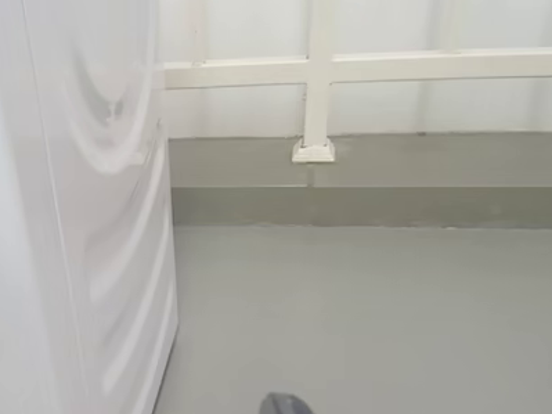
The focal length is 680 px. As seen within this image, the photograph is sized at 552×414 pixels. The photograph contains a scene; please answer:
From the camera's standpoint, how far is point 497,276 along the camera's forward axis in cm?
107.2

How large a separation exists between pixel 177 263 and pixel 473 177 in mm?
498

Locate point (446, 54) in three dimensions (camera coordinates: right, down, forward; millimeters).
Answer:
(261, -236, 1277)

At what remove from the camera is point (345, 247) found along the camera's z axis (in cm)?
115.6

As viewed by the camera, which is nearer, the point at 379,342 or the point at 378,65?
the point at 379,342

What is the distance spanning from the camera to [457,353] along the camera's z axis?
898 mm

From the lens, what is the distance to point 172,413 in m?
0.772

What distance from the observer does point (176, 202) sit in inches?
48.33

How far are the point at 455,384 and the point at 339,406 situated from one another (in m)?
0.143

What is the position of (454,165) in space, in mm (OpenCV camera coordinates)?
(287, -61, 1290)

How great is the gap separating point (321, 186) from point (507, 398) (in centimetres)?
50.1

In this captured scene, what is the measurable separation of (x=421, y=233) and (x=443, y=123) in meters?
0.318

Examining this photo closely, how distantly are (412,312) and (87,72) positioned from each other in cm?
62.7

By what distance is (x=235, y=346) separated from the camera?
90.1 centimetres

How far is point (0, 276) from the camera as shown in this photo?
39.4 centimetres

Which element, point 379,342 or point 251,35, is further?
point 251,35

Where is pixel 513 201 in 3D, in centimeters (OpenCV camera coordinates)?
(35.8, 0.0, 120.2)

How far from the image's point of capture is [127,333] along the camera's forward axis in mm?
633

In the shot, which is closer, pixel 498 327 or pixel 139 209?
pixel 139 209

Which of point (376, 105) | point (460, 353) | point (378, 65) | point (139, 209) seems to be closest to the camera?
point (139, 209)

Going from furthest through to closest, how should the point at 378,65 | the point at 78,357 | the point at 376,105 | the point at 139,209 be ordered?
1. the point at 376,105
2. the point at 378,65
3. the point at 139,209
4. the point at 78,357

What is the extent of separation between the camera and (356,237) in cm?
119.1

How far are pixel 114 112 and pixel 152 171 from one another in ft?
0.536
